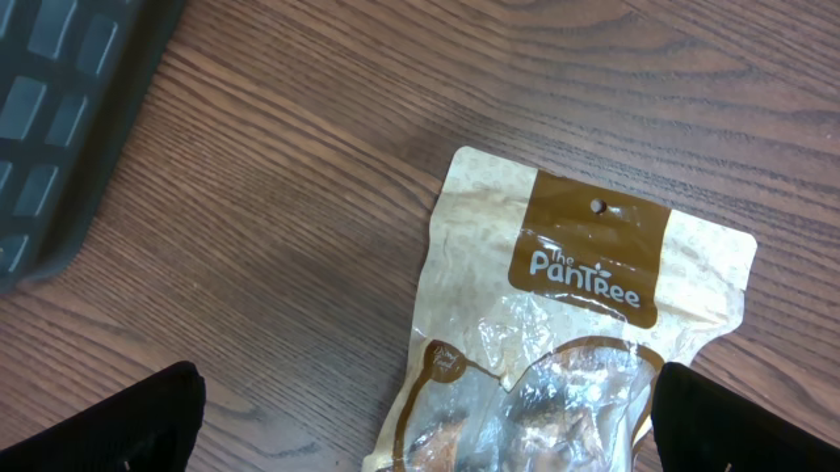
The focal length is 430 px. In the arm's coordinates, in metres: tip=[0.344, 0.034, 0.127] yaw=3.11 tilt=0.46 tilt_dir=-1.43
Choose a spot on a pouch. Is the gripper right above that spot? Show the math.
Pouch: pixel (576, 327)
Where the gripper would land: (440, 303)
Gap right in the picture ≈ 0.063 m
Gap up in the picture ≈ -0.007 m
Picture right, in the arm's axes = (cos(yaw), sin(yaw)) = (cos(3.11), sin(3.11)) = (-1.000, 0.032)
Picture up, in the arm's axes = (-sin(yaw), cos(yaw)) = (-0.032, -1.000)
Move = gap right × picture right + gap up × picture up = 0.063 × (-1.000, 0.032) + (-0.007) × (-0.032, -1.000) = (-0.063, 0.009) m
Target = tip + move = (0.344, 0.034) + (-0.063, 0.009) = (0.281, 0.043) m
Distance to move = √((-0.063)² + 0.009²) = 0.064 m
Lined up (within 0.02 m)? 0.064 ≥ 0.02, so no
